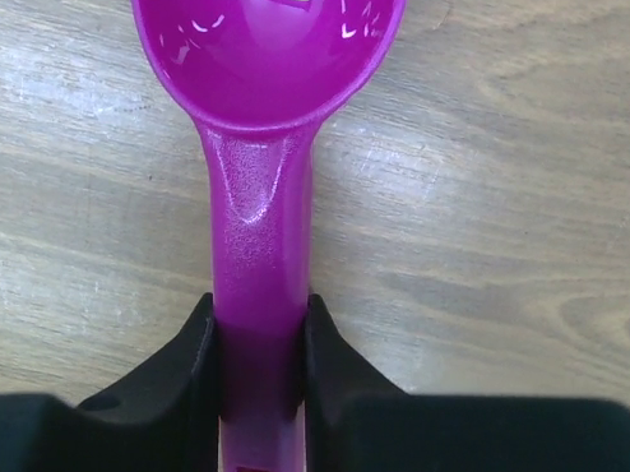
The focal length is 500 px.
How much distance separates the camera from the spot at pixel (x=346, y=362)?
Answer:
0.094 meters
Distance of the spot at pixel (x=282, y=183) from the lens?
Answer:
0.108 meters
Calculate the distance from the spot at pixel (x=29, y=388) to the spot at pixel (x=231, y=332).
Answer:
0.082 meters
Find the depth of the spot at pixel (x=616, y=362).
Answer:
0.167 meters
